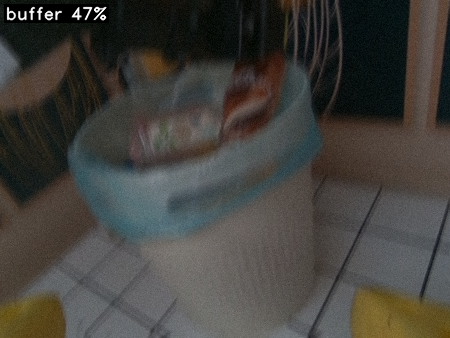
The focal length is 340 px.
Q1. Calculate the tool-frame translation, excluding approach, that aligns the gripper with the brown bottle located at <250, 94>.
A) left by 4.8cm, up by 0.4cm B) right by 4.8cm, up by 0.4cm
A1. B

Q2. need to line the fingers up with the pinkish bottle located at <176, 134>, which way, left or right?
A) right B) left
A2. B

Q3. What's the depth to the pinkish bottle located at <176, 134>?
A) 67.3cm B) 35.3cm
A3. B

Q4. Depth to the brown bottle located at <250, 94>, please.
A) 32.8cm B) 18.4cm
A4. A

